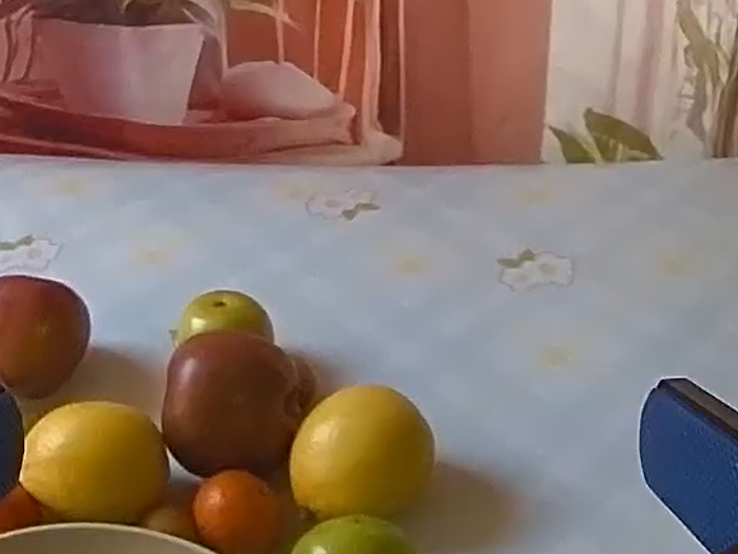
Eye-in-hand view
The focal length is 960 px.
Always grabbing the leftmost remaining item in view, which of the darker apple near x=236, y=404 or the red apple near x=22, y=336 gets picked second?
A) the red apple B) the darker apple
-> B
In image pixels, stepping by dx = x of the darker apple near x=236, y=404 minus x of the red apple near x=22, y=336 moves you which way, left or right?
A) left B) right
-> B
